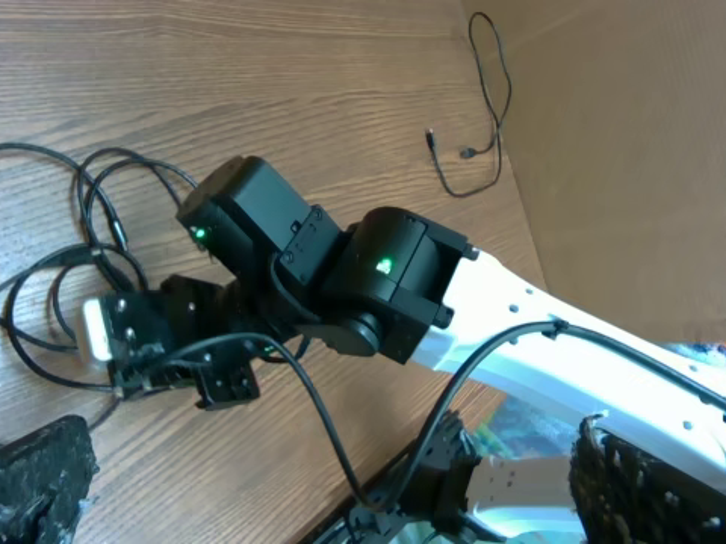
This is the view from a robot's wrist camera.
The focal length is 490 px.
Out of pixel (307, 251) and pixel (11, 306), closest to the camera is pixel (307, 251).
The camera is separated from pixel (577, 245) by 95 cm.
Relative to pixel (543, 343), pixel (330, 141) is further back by 39 cm.
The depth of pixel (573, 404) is 27 cm.
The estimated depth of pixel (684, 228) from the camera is 83 cm.
